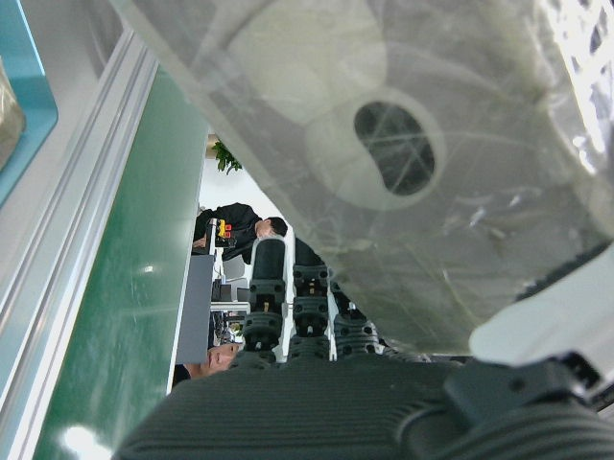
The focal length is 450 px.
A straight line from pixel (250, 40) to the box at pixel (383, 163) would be 0.040 m long.
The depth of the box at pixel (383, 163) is 0.106 m.
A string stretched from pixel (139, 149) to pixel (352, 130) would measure 0.356 m.
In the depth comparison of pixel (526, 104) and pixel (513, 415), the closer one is pixel (513, 415).
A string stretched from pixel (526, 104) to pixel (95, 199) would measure 0.303 m.
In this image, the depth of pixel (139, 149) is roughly 0.413 m.
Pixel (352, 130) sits 0.103 m from the camera.
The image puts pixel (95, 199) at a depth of 0.320 m.
